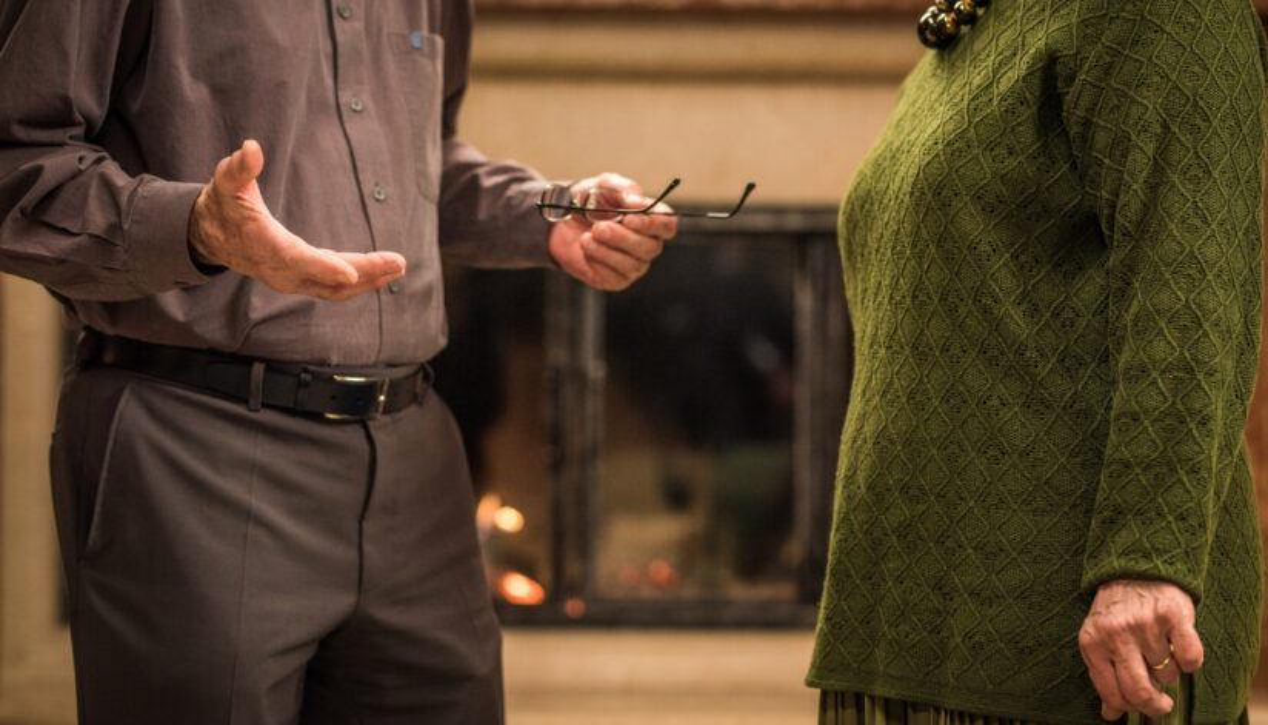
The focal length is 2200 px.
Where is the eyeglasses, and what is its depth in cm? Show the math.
Location: (594, 213)
Edge pixels: (537, 205), (744, 205)
Span in pixels = 744 − 537 = 207 px
Physical span ≈ 19.9 cm
Depth = focal length × physical span ÷ span in pixels = 2200 × 19.9 ÷ 207 = 211.5 cm
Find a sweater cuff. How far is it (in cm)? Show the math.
Location: (1141, 574)
Edge pixels: (1084, 571), (1201, 579)
Span in pixels = √((1201 − 1084)² + (579 − 571)²) = 117 px
Physical span ≈ 8.9 cm
Depth = focal length × physical span ÷ span in pixels = 2200 × 8.9 ÷ 117 = 167.4 cm
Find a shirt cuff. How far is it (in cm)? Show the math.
Location: (163, 236)
Edge pixels: (160, 179), (165, 290)
Span in pixels = √((165 − 160)² + (290 − 179)²) = 111 px
Physical span ≈ 8.9 cm
Depth = focal length × physical span ÷ span in pixels = 2200 × 8.9 ÷ 111 = 176.4 cm
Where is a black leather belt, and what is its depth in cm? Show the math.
Location: (263, 377)
Edge pixels: (79, 350), (417, 402)
Span in pixels = √((417 − 79)² + (402 − 350)²) = 342 px
Physical span ≈ 29.9 cm
Depth = focal length × physical span ÷ span in pixels = 2200 × 29.9 ÷ 342 = 192.3 cm
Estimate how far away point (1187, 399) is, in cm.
168.6
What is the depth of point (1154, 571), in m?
1.67
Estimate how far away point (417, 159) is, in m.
2.04
